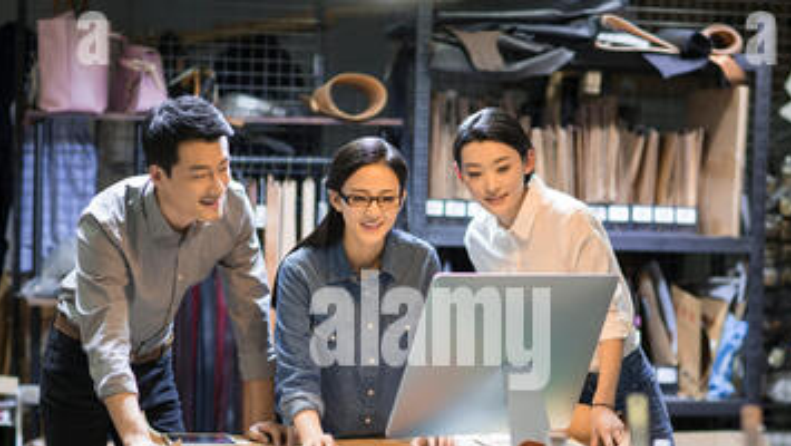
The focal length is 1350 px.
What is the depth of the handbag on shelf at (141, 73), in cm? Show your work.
Edges: (138, 44), (138, 114)
True size ≈ 26.0 cm
Size in the image = 114 - 44 = 70 px
Distance from the camera = focal length * true size / size in the image = 1350 * 26.0 / 70 = 501.4 cm
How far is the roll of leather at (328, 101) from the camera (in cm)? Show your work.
Edges: (309, 97), (388, 97)
True size ≈ 28.9 cm
Size in the image = 388 - 309 = 79 px
Distance from the camera = focal length * true size / size in the image = 1350 * 28.9 / 79 = 493.9 cm
